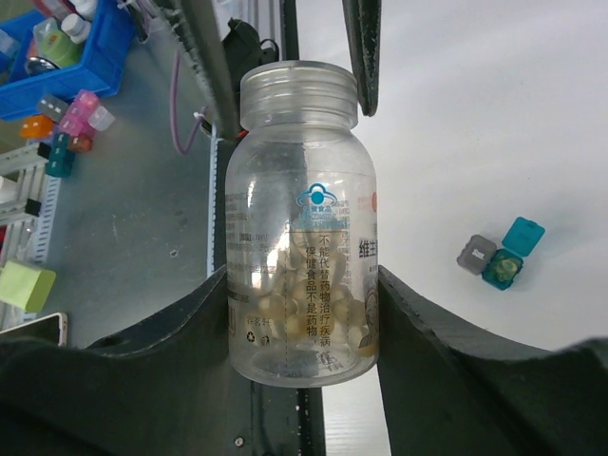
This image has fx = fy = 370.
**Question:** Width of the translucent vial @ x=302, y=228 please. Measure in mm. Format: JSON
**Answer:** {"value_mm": 47}

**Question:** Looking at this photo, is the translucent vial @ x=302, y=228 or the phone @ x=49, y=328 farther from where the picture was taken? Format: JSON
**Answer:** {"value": "phone"}

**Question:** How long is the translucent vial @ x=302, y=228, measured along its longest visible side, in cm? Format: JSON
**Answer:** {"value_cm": 9.7}

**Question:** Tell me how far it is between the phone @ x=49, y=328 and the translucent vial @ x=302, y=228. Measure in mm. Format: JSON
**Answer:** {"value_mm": 646}

